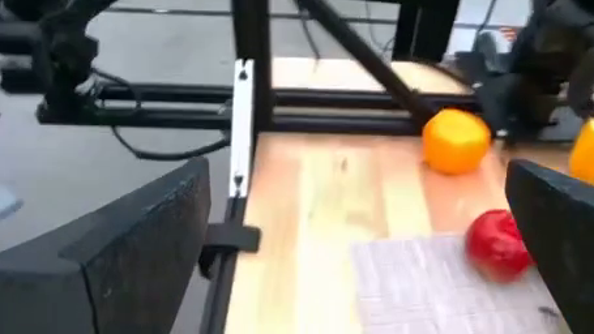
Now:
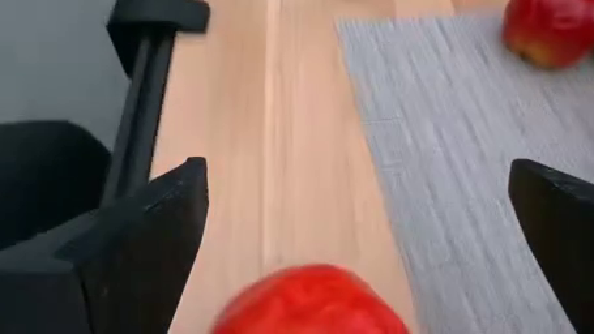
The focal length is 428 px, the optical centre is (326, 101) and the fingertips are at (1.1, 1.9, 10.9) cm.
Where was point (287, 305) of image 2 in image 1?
out of view
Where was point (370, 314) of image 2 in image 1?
out of view
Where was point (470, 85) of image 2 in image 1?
[439, 295]
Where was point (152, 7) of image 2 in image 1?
[223, 234]
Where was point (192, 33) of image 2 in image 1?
[248, 252]
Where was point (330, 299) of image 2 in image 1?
out of view
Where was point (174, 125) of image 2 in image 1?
[234, 326]
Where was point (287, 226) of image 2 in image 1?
out of view
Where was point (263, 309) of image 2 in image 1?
out of view
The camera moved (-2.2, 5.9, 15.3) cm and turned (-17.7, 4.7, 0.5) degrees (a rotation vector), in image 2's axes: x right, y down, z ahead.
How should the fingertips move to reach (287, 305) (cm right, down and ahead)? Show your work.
In image 1: out of view, so can't triangulate
Depth by eye: about 12.7 cm
Right of the camera = (x - centre x) * depth / focal length = (287 - 326) * 12.7 / 428 = -1.2 cm
Down from the camera = (y - centre y) * depth / focal length = (305 - 101) * 12.7 / 428 = 6.1 cm
Offset = (right, down, depth) - fingertips = (-1.2, 6.1, 12.7) - (1.1, 1.9, 10.9) = (-2.3, 4.2, 1.8) cm
Would closing now pinch that exact spot? no
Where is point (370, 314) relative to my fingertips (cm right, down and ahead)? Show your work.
In image 1: out of view, so can't triangulate
Depth by eye: about 12.7 cm
Right of the camera = (x - centre x) * depth / focal length = (370 - 326) * 12.7 / 428 = 1.3 cm
Down from the camera = (y - centre y) * depth / focal length = (314 - 101) * 12.7 / 428 = 6.3 cm
Offset = (right, down, depth) - fingertips = (1.3, 6.3, 12.7) - (1.1, 1.9, 10.9) = (0.2, 4.4, 1.8) cm
Would closing now pinch that exact spot? no
